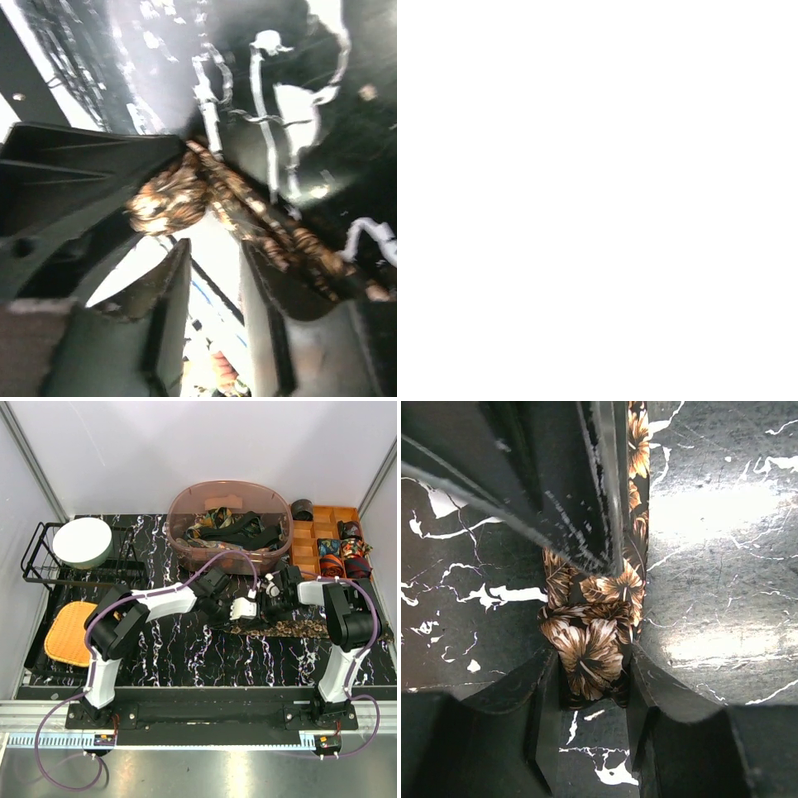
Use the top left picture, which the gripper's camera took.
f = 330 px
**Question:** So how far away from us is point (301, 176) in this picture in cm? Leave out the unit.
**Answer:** 9.7

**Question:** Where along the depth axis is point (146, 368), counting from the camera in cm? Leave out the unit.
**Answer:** 6.1

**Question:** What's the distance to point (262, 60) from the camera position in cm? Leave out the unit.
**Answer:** 8.2

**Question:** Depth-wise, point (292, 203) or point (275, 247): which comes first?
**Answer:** point (292, 203)

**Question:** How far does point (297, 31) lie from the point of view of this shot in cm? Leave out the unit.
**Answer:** 6.8

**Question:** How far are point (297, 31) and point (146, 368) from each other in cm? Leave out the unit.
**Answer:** 7.5

